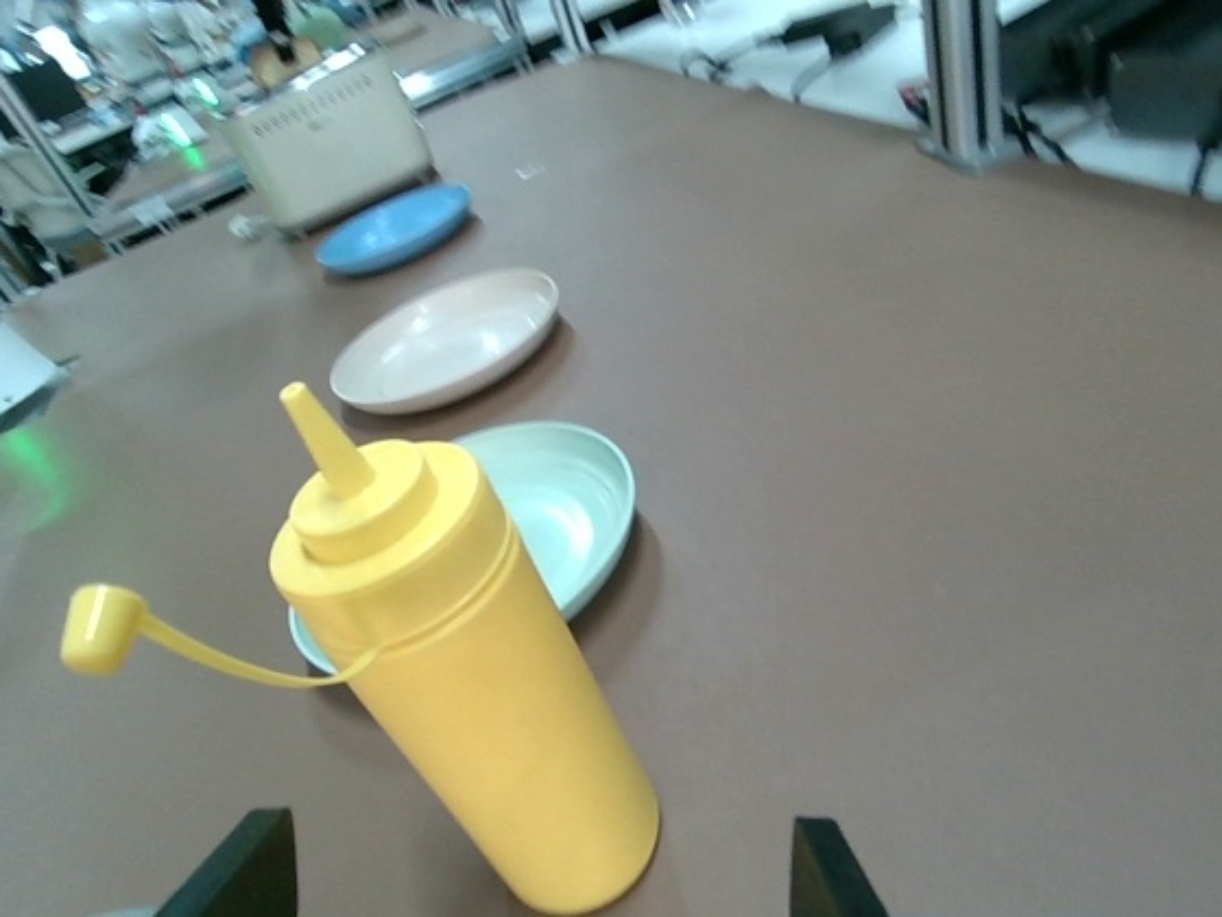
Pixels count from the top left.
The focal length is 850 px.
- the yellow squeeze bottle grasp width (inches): 2
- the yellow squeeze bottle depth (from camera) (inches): 7
